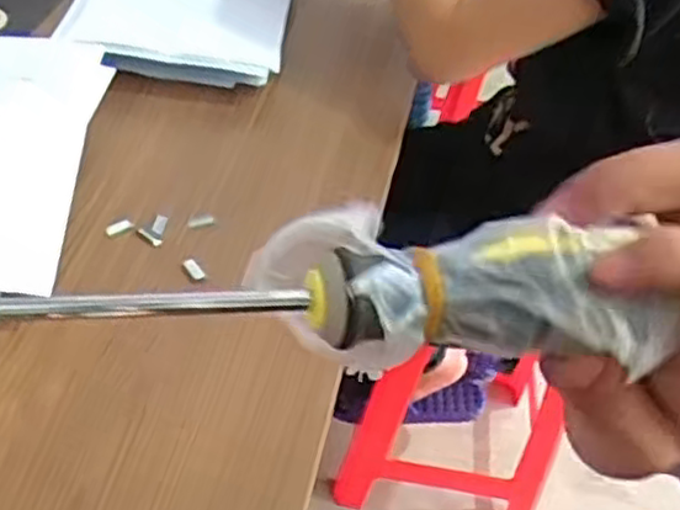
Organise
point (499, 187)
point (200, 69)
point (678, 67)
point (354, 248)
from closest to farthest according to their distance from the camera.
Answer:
point (354, 248) < point (200, 69) < point (678, 67) < point (499, 187)

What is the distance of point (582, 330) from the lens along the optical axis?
0.226 m

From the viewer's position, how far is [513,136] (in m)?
1.049

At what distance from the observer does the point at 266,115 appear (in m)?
0.849

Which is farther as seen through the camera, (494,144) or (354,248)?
(494,144)

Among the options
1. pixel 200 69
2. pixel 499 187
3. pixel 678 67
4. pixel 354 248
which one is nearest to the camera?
pixel 354 248

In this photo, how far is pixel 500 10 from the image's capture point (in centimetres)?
79.6

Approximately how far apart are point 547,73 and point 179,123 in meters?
0.414

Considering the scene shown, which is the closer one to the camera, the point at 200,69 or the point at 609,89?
the point at 200,69

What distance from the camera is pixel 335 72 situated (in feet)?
2.910

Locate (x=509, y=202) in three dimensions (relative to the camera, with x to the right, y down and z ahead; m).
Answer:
(0.212, -0.065, 1.090)

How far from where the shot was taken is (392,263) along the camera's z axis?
221 millimetres

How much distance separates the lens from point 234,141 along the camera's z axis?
82.5 cm

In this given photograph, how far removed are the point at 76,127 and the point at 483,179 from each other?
1.820 ft

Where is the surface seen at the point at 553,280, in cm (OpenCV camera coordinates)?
(5.5, 0.7, 22.3)

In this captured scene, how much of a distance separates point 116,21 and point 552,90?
0.500 m

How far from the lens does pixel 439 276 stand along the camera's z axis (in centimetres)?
22.3

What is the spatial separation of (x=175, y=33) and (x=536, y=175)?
18.55 inches

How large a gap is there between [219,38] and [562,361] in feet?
2.542

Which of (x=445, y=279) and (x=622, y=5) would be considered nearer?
(x=445, y=279)

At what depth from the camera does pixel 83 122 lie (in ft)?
2.240

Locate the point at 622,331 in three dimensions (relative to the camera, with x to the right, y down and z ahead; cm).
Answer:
(7.4, 2.1, 23.0)

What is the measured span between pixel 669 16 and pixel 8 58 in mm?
646
